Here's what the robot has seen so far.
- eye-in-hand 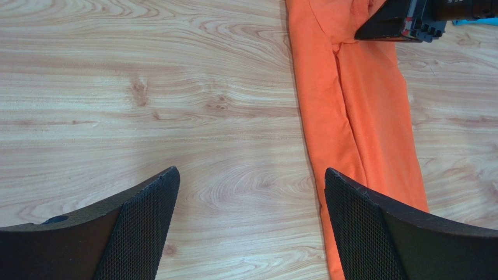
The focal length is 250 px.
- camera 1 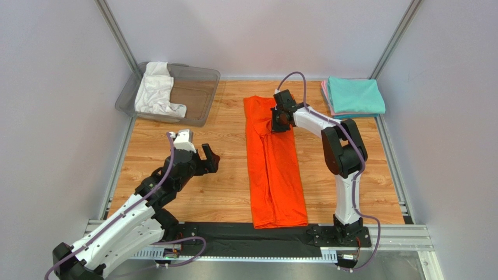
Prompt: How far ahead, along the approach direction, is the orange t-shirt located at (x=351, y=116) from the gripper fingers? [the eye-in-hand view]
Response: Around 18.2cm to go.

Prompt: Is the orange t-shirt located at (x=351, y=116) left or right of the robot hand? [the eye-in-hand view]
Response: right

